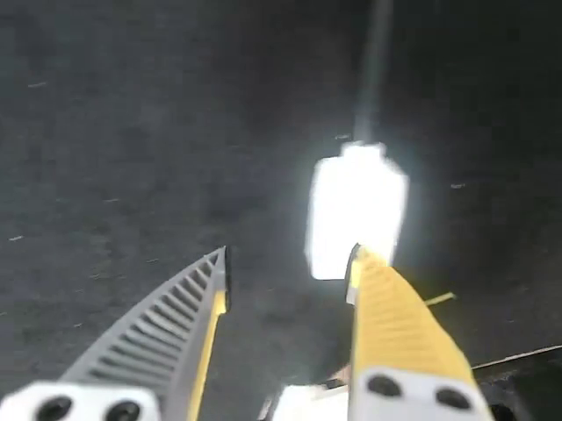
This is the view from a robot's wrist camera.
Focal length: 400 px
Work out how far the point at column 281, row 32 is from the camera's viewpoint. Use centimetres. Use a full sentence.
From where the picture was taken, the point at column 281, row 32 is about 13.8 centimeters away.
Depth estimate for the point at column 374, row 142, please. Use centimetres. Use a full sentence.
In camera coordinates, the point at column 374, row 142 has a depth of 16.0 centimeters.
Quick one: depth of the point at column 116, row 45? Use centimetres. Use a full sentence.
Looking through the camera, the point at column 116, row 45 is about 13.7 centimeters away.
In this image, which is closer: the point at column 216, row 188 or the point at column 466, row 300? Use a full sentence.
Of the two, the point at column 216, row 188 and the point at column 466, row 300, the one nearest the camera is the point at column 216, row 188.
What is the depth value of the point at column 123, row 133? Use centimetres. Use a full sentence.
From the lens, the point at column 123, row 133 is about 15.2 centimeters away.
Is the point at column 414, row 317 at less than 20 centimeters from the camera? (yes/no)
yes
